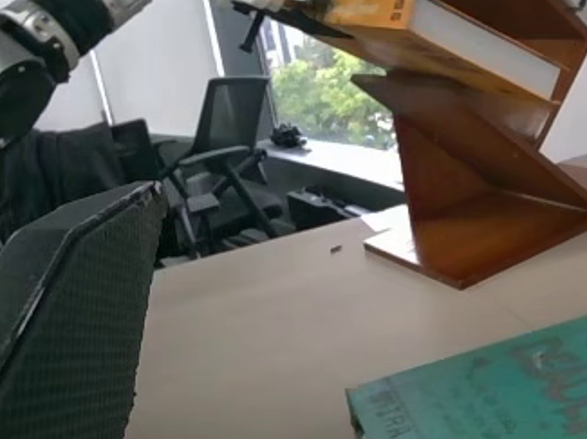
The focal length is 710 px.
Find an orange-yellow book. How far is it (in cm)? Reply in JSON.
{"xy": [403, 29], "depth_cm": 48.5}
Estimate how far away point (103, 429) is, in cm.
7.4
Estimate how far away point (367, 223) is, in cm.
80.6
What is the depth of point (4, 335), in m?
0.062
